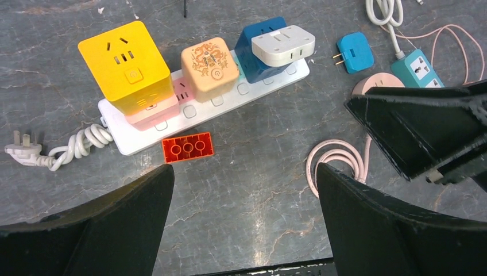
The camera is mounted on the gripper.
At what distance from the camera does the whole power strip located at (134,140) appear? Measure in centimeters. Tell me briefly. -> That's 32.0 cm.
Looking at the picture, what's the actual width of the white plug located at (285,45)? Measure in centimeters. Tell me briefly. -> The white plug located at (285,45): about 7.0 cm.
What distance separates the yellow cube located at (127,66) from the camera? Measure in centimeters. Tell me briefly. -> Estimated at 21.5 cm.
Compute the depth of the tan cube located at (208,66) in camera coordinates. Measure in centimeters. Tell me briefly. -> Somewhere near 29.2 cm.
